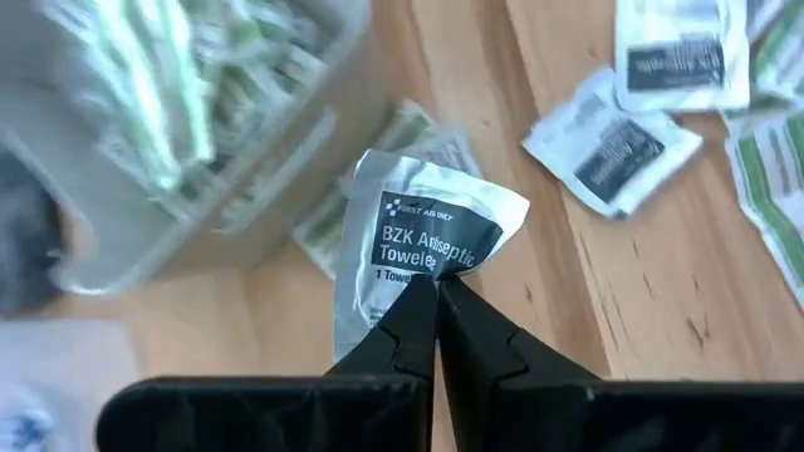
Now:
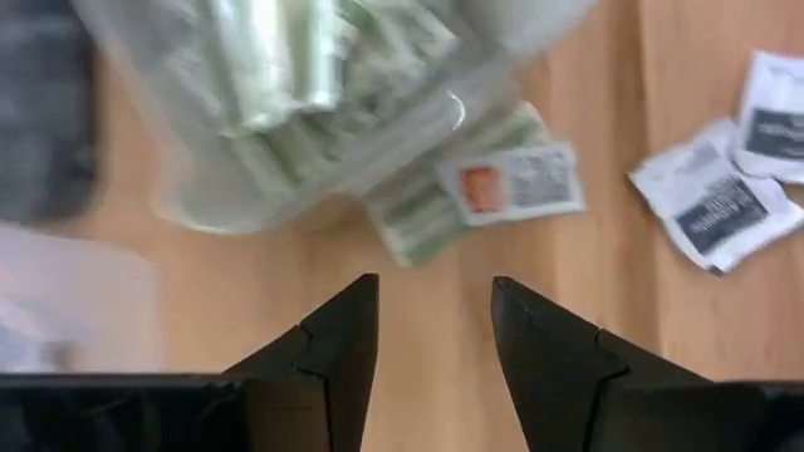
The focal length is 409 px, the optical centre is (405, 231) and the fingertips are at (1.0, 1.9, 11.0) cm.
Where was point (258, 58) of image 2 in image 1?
[151, 133]
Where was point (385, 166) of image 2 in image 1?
[272, 190]
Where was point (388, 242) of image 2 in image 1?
[317, 261]
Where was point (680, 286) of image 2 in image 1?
[596, 238]
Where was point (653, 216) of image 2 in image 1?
[553, 177]
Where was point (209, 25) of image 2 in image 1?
[119, 111]
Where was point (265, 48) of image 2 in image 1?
[155, 122]
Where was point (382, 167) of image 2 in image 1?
[270, 191]
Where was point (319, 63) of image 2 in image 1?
[197, 122]
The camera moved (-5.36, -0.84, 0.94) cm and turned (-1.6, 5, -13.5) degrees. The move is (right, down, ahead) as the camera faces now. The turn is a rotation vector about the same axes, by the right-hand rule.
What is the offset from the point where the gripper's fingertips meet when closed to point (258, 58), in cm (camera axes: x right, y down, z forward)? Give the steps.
Same point in image 1: (151, 133)
Lens distortion: small
Corrected for the turn = (151, 133) rotated by (1.6, -5, 13.5) degrees = (130, 50)
Shift in x = 130 − 258 = -128 px
Pixels from centre = 130 − 405 = -275 px
Depth = (focal length × move right − pixels from centre × move ahead) ÷ shift = (409 × (-5.36) − (-275) × 0.94) ÷ (-128) = (-2192.24 − (-258.5)) ÷ (-128) = -1933.74 ÷ (-128) = 15.1 cm
Right of the camera = (x − centre x) × depth ÷ focal length = (258 − 405) × 15.1 ÷ 409 = -5.4 cm
Down from the camera = (y − centre y) × depth ÷ focal length = (58 − 231) × 15.1 ÷ 409 = -6.4 cm
From the fingertips = (right, down, depth) − fingertips = (-5.4, -6.4, 15.1) − (1.0, 1.9, 11.0) = (-6.4, -8.3, 4.1) cm
Between the fingers? no
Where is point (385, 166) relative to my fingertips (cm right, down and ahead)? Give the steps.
Same point in image 1: (272, 190)
Lens distortion: small
Corrected for the turn = (272, 190) rotated by (1.6, -5, 13.5) degrees = (246, 142)
Shift in x = 246 − 385 = -139 px
Pixels from centre = 246 − 405 = -159 px
Depth = (focal length × move right − pixels from centre × move ahead) ÷ shift = (409 × (-5.36) − (-159) × 0.94) ÷ (-139) = (-2192.24 − (-149.46)) ÷ (-139) = -2042.78 ÷ (-139) = 14.7 cm
Right of the camera = (x − centre x) × depth ÷ focal length = (385 − 405) × 14.7 ÷ 409 = -0.7 cm
Down from the camera = (y − centre y) × depth ÷ focal length = (166 − 231) × 14.7 ÷ 409 = -2.3 cm
From the fingertips = (right, down, depth) − fingertips = (-0.7, -2.3, 14.7) − (1.0, 1.9, 11.0) = (-1.7, -4.2, 3.7) cm
Between the fingers? no
